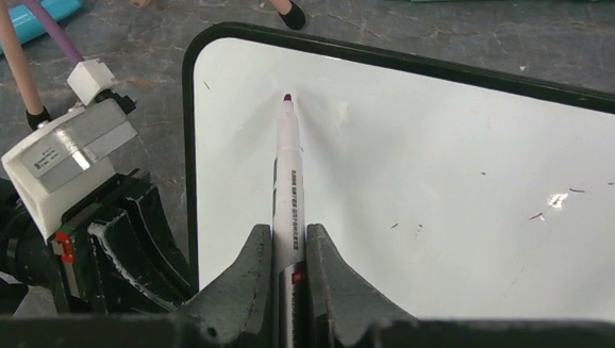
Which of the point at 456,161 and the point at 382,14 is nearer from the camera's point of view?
the point at 456,161

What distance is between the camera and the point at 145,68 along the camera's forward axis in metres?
0.455

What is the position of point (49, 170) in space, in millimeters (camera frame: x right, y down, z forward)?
(-125, -2, 218)

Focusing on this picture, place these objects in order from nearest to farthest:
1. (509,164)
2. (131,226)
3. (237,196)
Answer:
(509,164) → (237,196) → (131,226)

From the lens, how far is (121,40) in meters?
0.467

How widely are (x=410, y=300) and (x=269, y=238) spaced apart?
124 mm

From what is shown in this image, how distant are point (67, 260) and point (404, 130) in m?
0.188

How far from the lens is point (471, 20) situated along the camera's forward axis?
0.438 meters

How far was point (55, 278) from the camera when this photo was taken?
0.250m

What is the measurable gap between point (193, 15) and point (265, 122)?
31.5 cm

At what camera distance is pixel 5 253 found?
26.8 cm

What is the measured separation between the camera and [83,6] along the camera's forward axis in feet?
1.583

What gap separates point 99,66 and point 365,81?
0.156m

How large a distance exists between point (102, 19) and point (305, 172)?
37.7 centimetres

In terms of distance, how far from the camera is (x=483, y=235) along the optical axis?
198mm

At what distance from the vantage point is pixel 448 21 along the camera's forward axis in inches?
17.30

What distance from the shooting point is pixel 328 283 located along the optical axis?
94mm

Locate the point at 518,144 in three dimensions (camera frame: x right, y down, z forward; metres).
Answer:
(0.080, -0.011, 0.176)

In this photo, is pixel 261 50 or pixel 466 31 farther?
pixel 466 31

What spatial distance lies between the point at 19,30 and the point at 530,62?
49.7 cm

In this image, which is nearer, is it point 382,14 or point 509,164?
point 509,164

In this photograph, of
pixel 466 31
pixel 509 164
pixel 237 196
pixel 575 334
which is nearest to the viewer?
pixel 575 334

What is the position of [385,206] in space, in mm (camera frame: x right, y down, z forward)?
(35, 15, 206)
